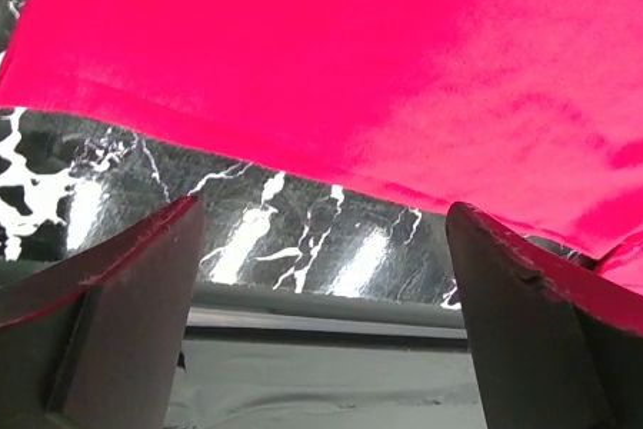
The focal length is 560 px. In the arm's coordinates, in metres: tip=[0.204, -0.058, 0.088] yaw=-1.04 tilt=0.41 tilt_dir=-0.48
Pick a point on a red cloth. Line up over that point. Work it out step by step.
Red cloth: pixel (503, 0)
Where the gripper would land: (255, 70)
Offset right in the picture ≈ 0.104 m
Offset up in the picture ≈ 0.015 m
Picture right, in the arm's axes = (cos(yaw), sin(yaw)) = (cos(-1.04), sin(-1.04)) = (0.506, -0.862)
Picture up, in the arm's axes = (-sin(yaw), cos(yaw)) = (0.862, 0.506)
Move = offset right * picture right + offset up * picture up = 0.104 * (0.506, -0.862) + 0.015 * (0.862, 0.506) = (0.066, -0.082) m
Target = tip + move = (0.204, -0.058) + (0.066, -0.082) = (0.270, -0.140) m
Distance to move = sqrt(0.066^2 + (-0.082)^2) = 0.105 m
Lined up before moving (within 0.02 m)? 0.105 >= 0.02, so no
